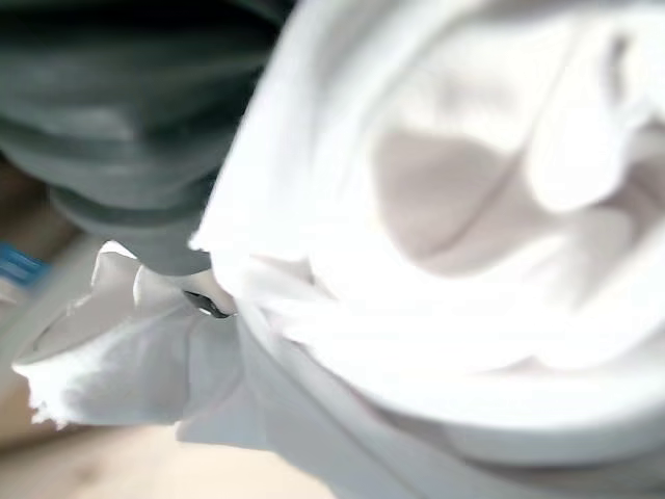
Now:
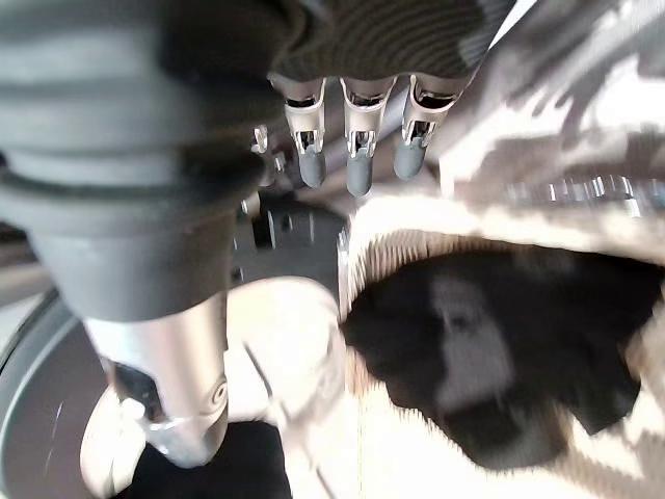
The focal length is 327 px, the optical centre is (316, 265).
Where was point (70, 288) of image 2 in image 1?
moved
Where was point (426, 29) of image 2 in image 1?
moved
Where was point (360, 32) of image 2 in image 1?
moved
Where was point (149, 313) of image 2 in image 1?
moved
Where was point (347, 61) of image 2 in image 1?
moved
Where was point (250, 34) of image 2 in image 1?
on the gripper
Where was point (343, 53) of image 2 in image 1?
moved
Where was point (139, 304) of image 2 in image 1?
moved
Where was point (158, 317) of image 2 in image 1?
moved
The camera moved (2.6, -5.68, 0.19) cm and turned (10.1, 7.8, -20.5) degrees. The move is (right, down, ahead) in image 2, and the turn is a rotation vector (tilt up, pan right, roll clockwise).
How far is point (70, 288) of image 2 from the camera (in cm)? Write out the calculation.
In image 1: it moved, so can't triangulate
Estimated depth: about 6.0 cm
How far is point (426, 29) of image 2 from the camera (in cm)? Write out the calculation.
In image 1: it moved, so can't triangulate
Estimated depth: about 6.5 cm
